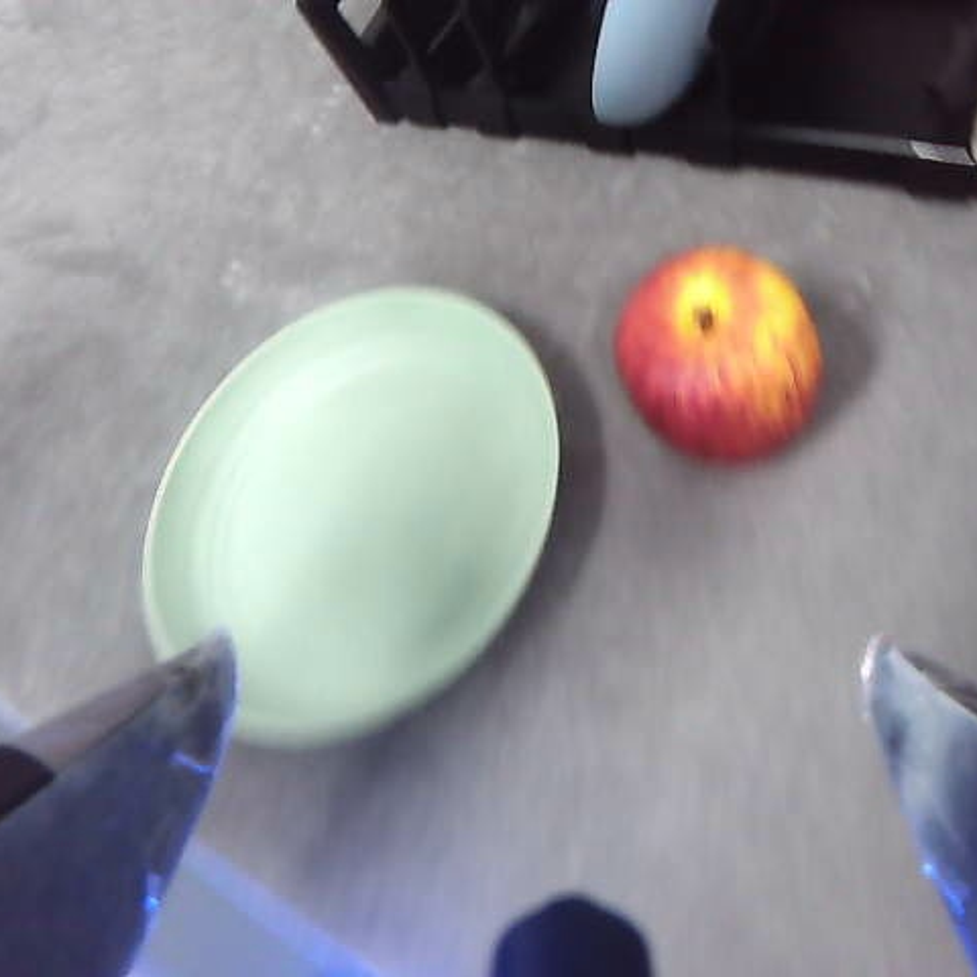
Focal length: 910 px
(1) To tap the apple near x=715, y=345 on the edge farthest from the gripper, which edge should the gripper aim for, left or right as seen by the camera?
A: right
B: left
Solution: A
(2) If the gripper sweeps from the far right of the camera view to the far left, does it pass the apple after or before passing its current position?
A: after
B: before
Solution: B
